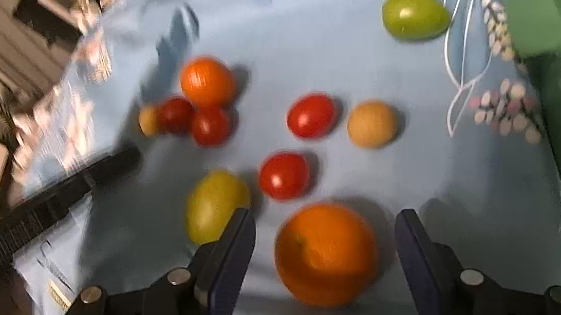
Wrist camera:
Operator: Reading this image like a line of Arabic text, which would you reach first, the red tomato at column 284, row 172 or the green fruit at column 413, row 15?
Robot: The green fruit
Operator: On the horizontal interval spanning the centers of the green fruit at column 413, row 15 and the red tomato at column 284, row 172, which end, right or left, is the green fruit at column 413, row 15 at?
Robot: Right
